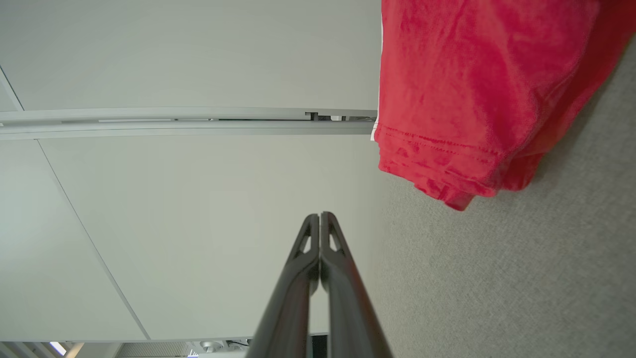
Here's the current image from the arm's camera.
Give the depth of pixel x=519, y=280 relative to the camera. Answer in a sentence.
Along the camera's viewing axis, pixel x=519, y=280 is 152 mm out.
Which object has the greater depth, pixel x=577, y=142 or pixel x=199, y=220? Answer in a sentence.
In this photo, of pixel x=577, y=142 and pixel x=199, y=220, the more distant one is pixel x=199, y=220.
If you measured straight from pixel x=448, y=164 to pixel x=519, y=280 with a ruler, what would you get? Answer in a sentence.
Between pixel x=448, y=164 and pixel x=519, y=280, the distance is 87 mm.
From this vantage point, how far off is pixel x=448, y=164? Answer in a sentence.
The distance from the camera to pixel x=448, y=164 is 147 mm.
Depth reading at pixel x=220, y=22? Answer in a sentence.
Pixel x=220, y=22 is at a depth of 544 mm.
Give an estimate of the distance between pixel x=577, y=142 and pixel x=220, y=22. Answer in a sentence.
As the crow flies, pixel x=577, y=142 to pixel x=220, y=22 is 662 mm.
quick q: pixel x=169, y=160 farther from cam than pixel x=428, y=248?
Yes.
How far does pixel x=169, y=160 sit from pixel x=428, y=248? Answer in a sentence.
The direct distance between pixel x=428, y=248 and pixel x=169, y=160 works out to 664 mm.
